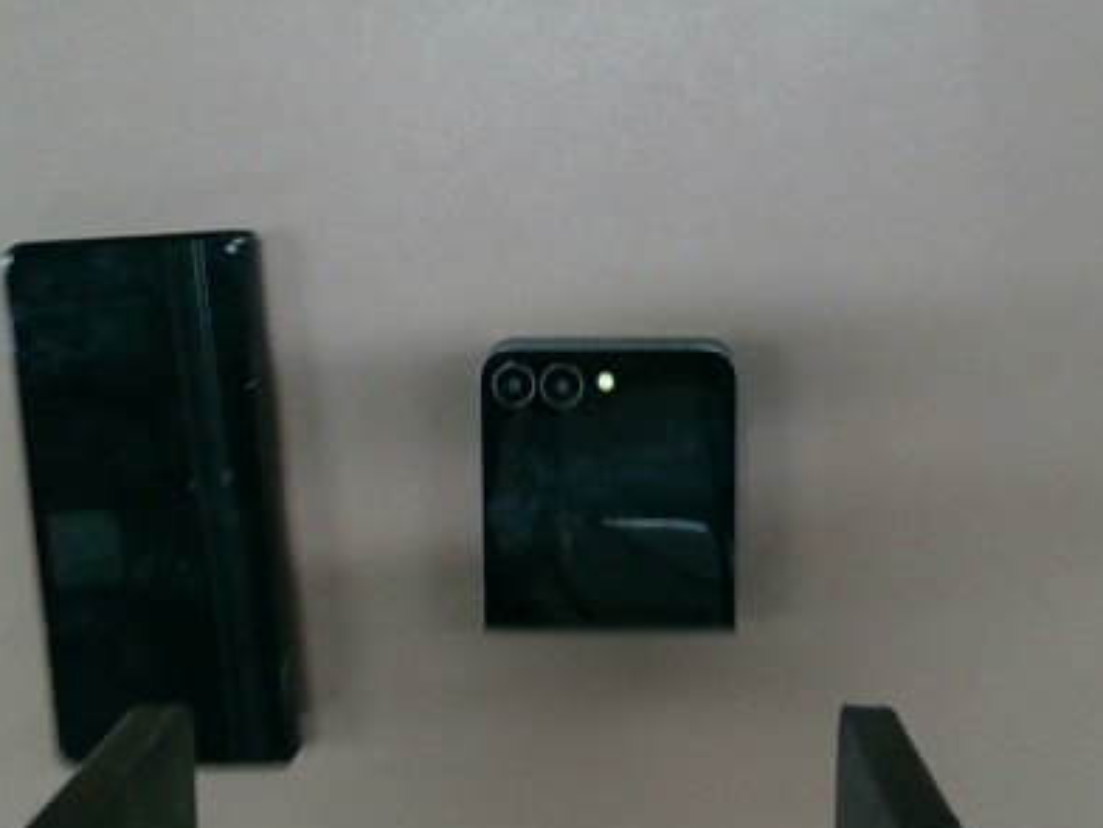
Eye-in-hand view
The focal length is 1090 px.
How wide does the small black phone measure? Tell me briefly. -> Maybe 7.0 centimeters.
what is distance of the slab to the camera
Answer in a sentence. -> I'd estimate 31.1 centimeters.
